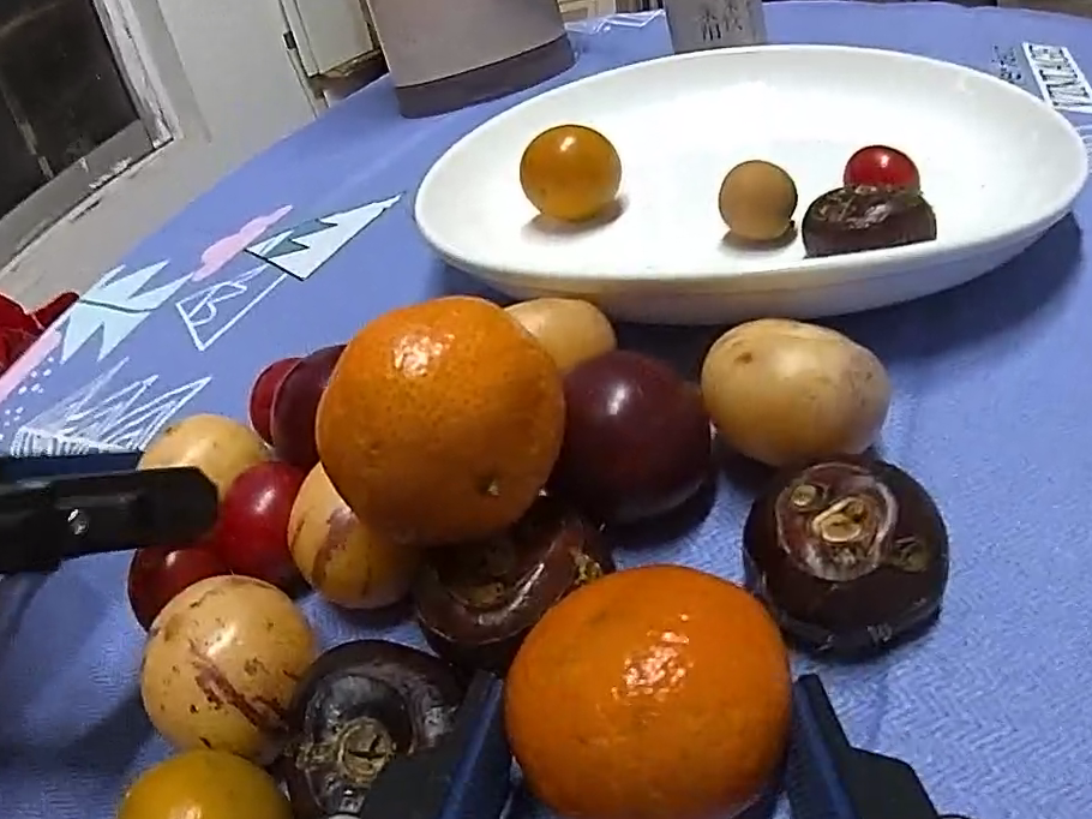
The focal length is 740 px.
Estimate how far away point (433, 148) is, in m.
0.43
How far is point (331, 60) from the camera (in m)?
1.35
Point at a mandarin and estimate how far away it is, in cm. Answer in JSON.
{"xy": [648, 721], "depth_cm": 9.8}
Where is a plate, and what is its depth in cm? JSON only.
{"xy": [1015, 123], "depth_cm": 24.6}
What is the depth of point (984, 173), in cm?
24.9
